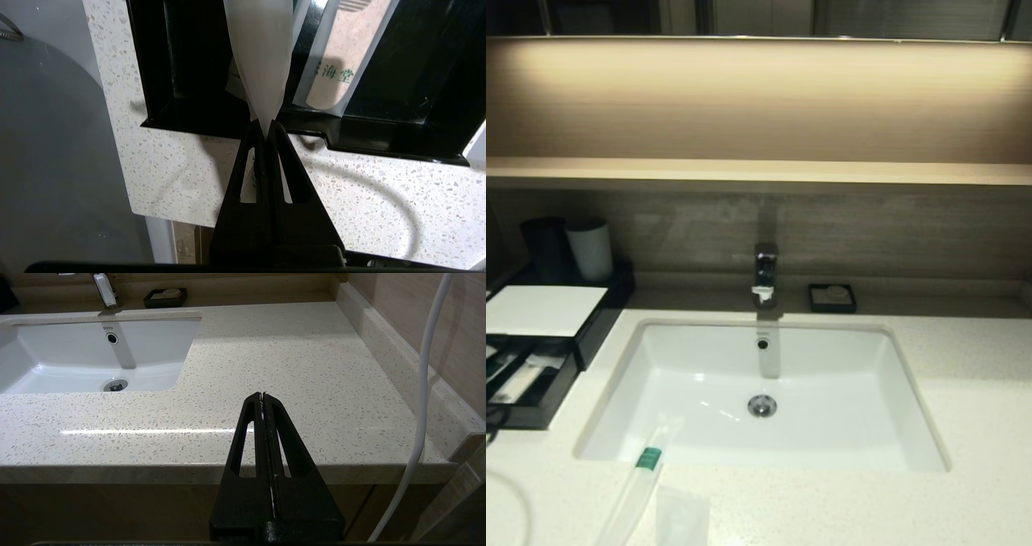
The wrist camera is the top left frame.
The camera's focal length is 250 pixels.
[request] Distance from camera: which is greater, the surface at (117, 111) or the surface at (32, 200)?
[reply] the surface at (32, 200)
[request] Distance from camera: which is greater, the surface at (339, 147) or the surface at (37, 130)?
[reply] the surface at (37, 130)
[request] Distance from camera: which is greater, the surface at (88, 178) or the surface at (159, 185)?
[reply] the surface at (88, 178)
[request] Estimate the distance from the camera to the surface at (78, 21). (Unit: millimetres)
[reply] ~438 millimetres
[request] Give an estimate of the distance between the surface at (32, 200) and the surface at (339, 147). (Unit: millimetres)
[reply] ~1321 millimetres
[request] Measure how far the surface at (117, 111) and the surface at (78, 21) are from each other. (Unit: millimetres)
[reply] ~325 millimetres
